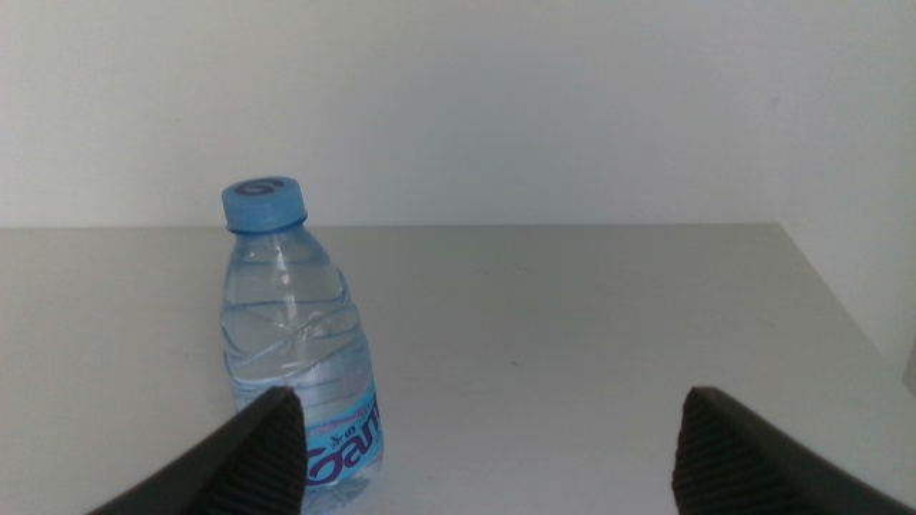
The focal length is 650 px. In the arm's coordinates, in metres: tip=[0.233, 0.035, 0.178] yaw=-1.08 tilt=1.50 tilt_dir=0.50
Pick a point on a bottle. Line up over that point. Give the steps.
Bottle: at (294, 336)
Where the gripper would land: below the image
Error right in the image ≈ -0.079 m
Error up in the image ≈ 0.140 m
Image right, in the arm's axes = (cos(yaw), sin(yaw)) = (cos(-1.08), sin(-1.08)) = (0.471, -0.882)
Image up, in the arm's axes = (-sin(yaw), cos(yaw)) = (0.882, 0.471)
Move = error right * image right + error up * image up = -0.079 * (0.471, -0.882) + 0.140 * (0.882, 0.471) = (0.086, 0.136) m
Target = tip + move = (0.233, 0.035) + (0.086, 0.136) = (0.319, 0.171) m
Distance to move = sqrt(0.086^2 + 0.136^2) = 0.161 m
Lined up before moving (within 0.02 m)? 0.161 >= 0.02, so no
